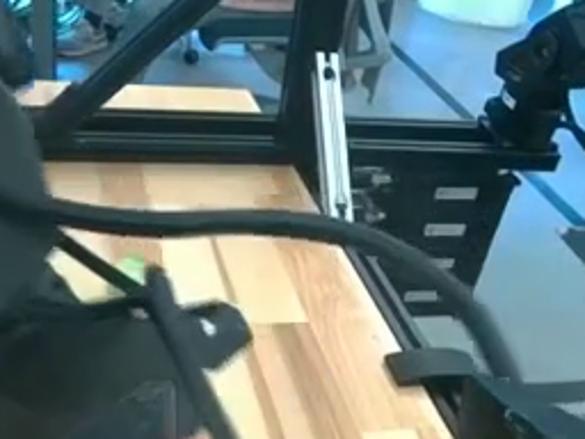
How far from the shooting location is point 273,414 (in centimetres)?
41.2

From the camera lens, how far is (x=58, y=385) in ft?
0.695

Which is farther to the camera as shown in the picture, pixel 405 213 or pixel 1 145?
pixel 405 213

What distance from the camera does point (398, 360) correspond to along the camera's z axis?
0.466m

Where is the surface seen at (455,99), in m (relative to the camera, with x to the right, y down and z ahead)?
(0.721, -0.527, 3.388)

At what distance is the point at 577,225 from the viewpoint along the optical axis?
104.49 inches

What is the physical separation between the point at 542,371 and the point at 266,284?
5.009ft

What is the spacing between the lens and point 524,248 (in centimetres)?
243.9

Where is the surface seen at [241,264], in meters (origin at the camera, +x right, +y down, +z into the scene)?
(-0.039, 0.033, 0.544)

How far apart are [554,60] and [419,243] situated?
0.214m

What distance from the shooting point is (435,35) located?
166.41 inches

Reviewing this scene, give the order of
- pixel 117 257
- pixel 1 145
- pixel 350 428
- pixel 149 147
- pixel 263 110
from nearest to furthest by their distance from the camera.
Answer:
pixel 1 145 < pixel 350 428 < pixel 117 257 < pixel 149 147 < pixel 263 110

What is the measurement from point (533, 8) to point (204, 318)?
4.546 metres

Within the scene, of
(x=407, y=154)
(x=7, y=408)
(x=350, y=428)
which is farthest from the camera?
(x=407, y=154)

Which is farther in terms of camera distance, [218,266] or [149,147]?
[149,147]

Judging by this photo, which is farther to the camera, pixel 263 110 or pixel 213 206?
pixel 263 110

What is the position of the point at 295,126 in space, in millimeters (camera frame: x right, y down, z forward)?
(2, -83, 684)

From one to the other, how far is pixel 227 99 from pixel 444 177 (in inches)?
9.66

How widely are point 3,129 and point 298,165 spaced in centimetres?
52.4

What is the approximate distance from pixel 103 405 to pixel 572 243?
8.257 ft

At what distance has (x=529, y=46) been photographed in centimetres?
72.8

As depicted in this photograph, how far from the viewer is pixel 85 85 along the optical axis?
24.42 inches

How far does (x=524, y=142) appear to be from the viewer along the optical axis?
0.768m
